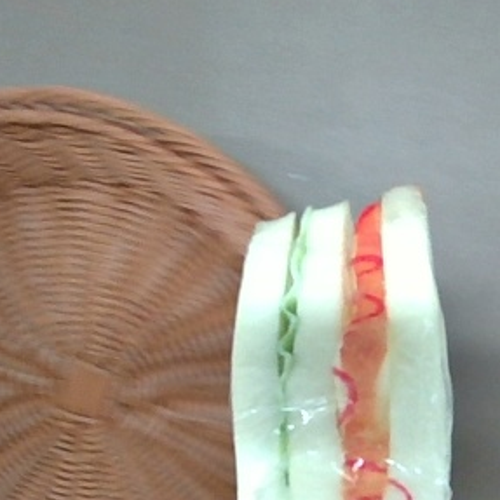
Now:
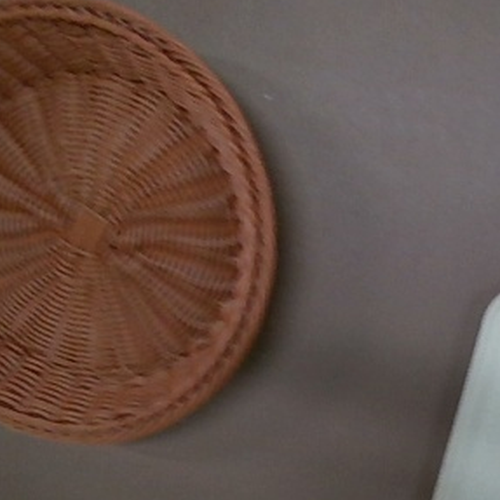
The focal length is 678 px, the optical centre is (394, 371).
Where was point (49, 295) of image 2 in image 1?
[47, 478]
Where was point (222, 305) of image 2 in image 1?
hidden
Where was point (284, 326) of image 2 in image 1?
hidden
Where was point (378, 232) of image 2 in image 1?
[469, 326]
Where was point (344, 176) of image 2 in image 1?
hidden
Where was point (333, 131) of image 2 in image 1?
hidden
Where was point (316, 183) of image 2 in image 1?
hidden
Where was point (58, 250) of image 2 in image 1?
[50, 419]
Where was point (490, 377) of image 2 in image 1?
out of view
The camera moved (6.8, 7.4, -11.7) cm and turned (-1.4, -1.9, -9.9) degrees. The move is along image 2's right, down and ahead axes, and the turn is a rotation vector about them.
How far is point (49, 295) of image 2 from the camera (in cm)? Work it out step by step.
In image 1: (47, 478)
Lens distortion: small
Corrected for the turn = (47, 478) rotated by (1.4, 1.9, 9.9) degrees = (64, 401)
Parallax in y = 401 - 295 = 106 px
Pixels from centre = 401 - 371 = 30 px
Depth = (focal length · move down - pixels from centre · move ahead) / parallax = (678 · 7.4 - 30 · (-11.7)) / 106 = (5017.2 - (-351)) / 106 = 5368.2 / 106 = 50.6 cm
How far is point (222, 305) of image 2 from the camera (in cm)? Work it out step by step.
In image 1: hidden, so can't triangulate
Estimated depth ≈ 47.7 cm
